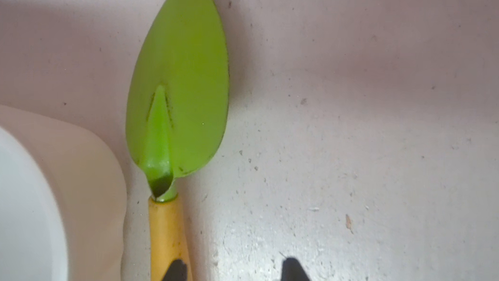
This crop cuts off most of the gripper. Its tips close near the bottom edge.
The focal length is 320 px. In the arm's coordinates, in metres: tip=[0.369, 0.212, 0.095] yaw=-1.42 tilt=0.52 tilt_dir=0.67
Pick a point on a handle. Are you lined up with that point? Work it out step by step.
Handle: at (166, 213)
Going straight down, the gripper lands at: (275, 192)
Offset right in the picture ~ -0.051 m
Offset up in the picture ~ -0.006 m
Picture right, in the arm's axes = (cos(yaw), sin(yaw)) = (cos(-1.42), sin(-1.42)) = (0.150, -0.989)
Picture up, in the arm's axes = (-sin(yaw), cos(yaw)) = (0.989, 0.150)
Move = offset right * picture right + offset up * picture up = -0.051 * (0.150, -0.989) + (-0.006) * (0.989, 0.150) = (-0.014, 0.050) m
Target = tip + move = (0.369, 0.212) + (-0.014, 0.050) = (0.355, 0.262) m
Distance to move = sqrt((-0.014)**2 + 0.050**2) = 0.052 m
Lined up (within 0.02 m)? 0.052 >= 0.02, so no
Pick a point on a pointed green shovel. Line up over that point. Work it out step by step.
Pointed green shovel: at (179, 86)
Going straight down, the gripper lands at: (275, 192)
Offset right in the picture ~ -0.044 m
Offset up in the picture ~ 0.053 m
Picture right, in the arm's axes = (cos(yaw), sin(yaw)) = (cos(-1.42), sin(-1.42)) = (0.150, -0.989)
Picture up, in the arm's axes = (-sin(yaw), cos(yaw)) = (0.989, 0.150)
Move = offset right * picture right + offset up * picture up = -0.044 * (0.150, -0.989) + 0.053 * (0.989, 0.150) = (0.046, 0.051) m
Target = tip + move = (0.369, 0.212) + (0.046, 0.051) = (0.415, 0.263) m
Distance to move = sqrt(0.046**2 + 0.051**2) = 0.069 m
Lined up before moving (within 0.02 m)? 0.069 >= 0.02, so no
